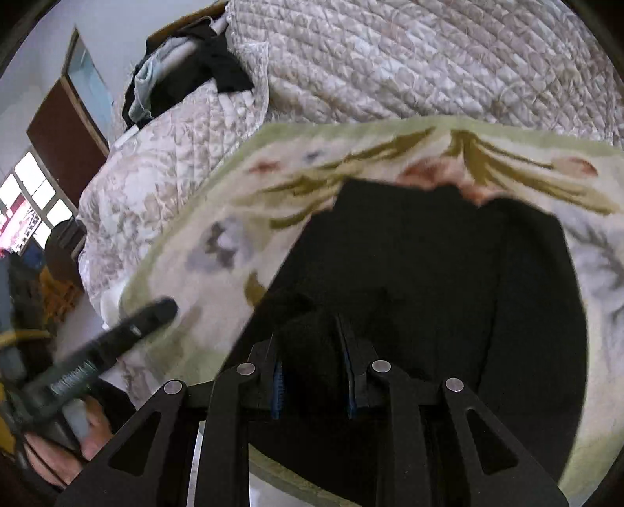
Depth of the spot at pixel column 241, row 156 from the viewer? around 40.2 centimeters
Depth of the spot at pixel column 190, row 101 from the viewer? around 36.8 centimeters
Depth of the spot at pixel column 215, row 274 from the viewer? around 22.7 centimeters
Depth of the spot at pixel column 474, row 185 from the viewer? around 19.3 centimeters
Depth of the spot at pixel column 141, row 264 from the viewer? around 29.1 centimeters
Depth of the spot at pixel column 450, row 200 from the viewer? around 17.2 centimeters
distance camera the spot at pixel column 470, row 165 around 21.8 centimeters
